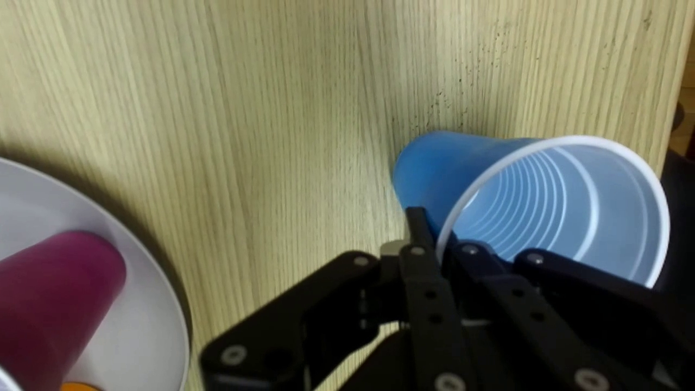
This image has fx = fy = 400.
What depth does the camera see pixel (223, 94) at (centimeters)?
Around 23.6 centimeters.
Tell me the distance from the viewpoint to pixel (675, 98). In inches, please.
Around 9.4 inches.
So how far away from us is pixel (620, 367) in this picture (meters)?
Around 0.084 meters.
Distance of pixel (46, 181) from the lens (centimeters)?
Around 24.5 centimeters.
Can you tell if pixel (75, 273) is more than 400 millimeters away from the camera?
No.
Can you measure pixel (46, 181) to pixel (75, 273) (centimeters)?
Around 7.0 centimeters.
